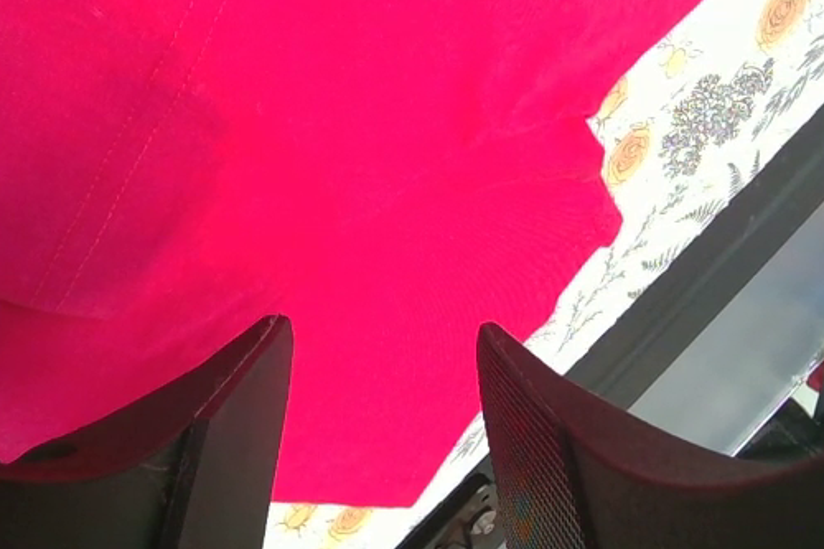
Give the along-axis distance from the fingertip plane to the red cloth @ (193, 96). (in m) Answer in JSON. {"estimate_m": 0.044}
Horizontal alignment with the red cloth @ (193, 96) requires moving which way, left or right? Answer in JSON. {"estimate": "left"}
Estimate depth: the floral cloth @ (688, 126). (in m) Answer in JSON. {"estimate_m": 0.303}
Say whether the arm needs to shift left or right to align with the floral cloth @ (688, 126). Answer in JSON. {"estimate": "right"}
